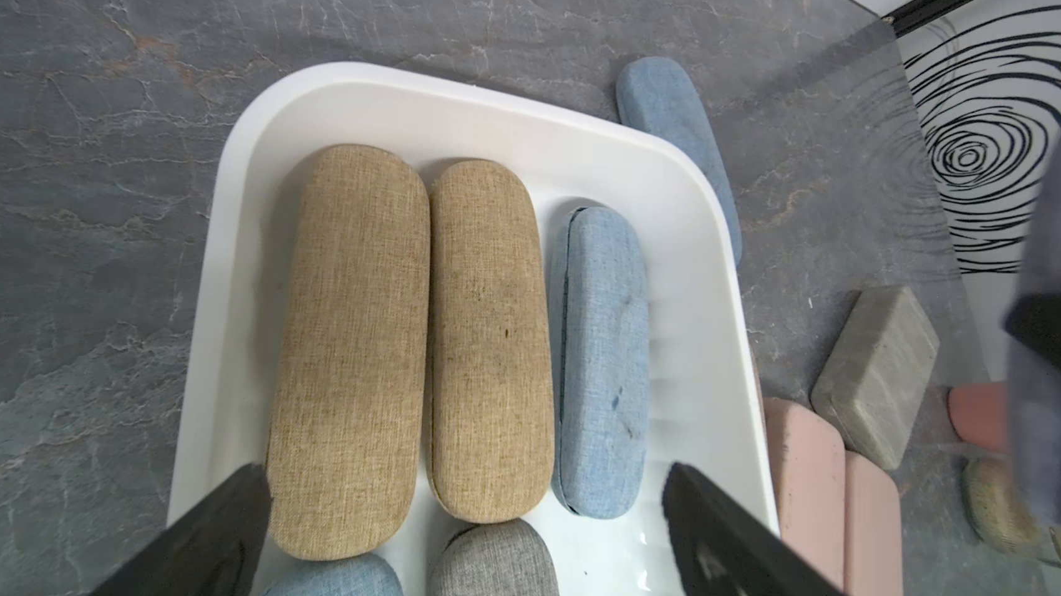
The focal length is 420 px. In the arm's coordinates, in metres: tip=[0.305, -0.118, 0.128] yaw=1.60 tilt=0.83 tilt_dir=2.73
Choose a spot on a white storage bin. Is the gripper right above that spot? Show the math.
White storage bin: pixel (579, 158)
Where the gripper would land: (382, 427)
Error right in the picture: about 0.096 m
Error up in the picture: about 0.122 m
Picture right, in the arm's axes = (cos(yaw), sin(yaw)) = (cos(1.60), sin(1.60)) = (-0.029, 1.000)
Picture up, in the arm's axes = (-sin(yaw), cos(yaw)) = (-1.000, -0.029)
Move = error right * picture right + error up * picture up = 0.096 * (-0.029, 1.000) + 0.122 * (-1.000, -0.029) = (-0.125, 0.092) m
New position = tip + move = (0.305, -0.118) + (-0.125, 0.092) = (0.180, -0.026) m
Distance to move = sqrt((-0.125)^2 + 0.092^2) = 0.155 m
Lined up (within 0.02 m)? 0.155 >= 0.02, so no
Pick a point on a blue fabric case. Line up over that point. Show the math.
Blue fabric case: pixel (599, 275)
Where the gripper would land: (382, 427)
Error right in the picture: about 0.117 m
Error up in the picture: about 0.068 m
Picture right, in the arm's axes = (cos(yaw), sin(yaw)) = (cos(1.60), sin(1.60)) = (-0.029, 1.000)
Picture up, in the arm's axes = (-sin(yaw), cos(yaw)) = (-1.000, -0.029)
Move = error right * picture right + error up * picture up = 0.117 * (-0.029, 1.000) + 0.068 * (-1.000, -0.029) = (-0.071, 0.115) m
New position = tip + move = (0.305, -0.118) + (-0.071, 0.115) = (0.234, -0.003) m
Distance to move = sqrt((-0.071)^2 + 0.115^2) = 0.135 m
Lined up before moving (within 0.02 m)? 0.135 >= 0.02, so no
